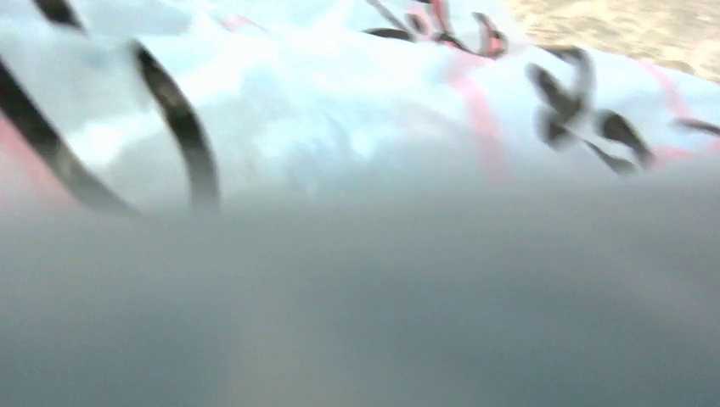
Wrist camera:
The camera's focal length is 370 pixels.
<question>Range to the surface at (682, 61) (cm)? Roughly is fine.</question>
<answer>Close to 22 centimetres.</answer>
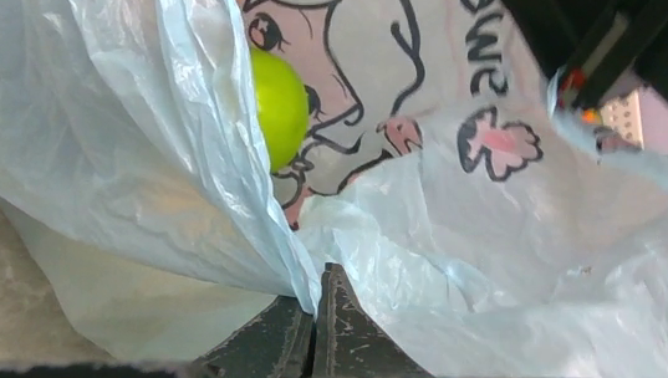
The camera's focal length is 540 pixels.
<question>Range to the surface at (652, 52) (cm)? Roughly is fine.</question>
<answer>Close to 21 centimetres.</answer>
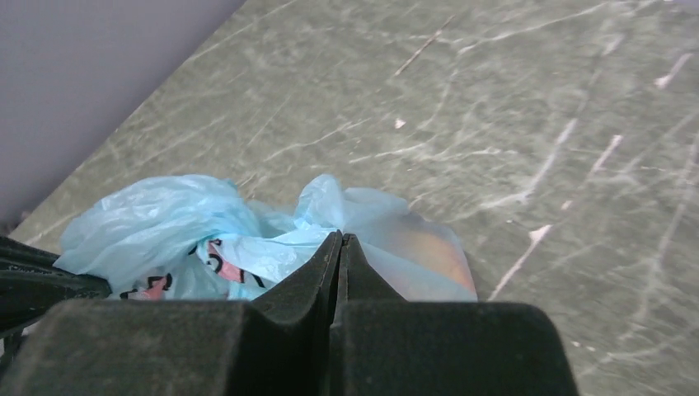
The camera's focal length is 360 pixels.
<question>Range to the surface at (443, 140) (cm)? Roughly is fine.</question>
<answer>Close to 37 centimetres.</answer>
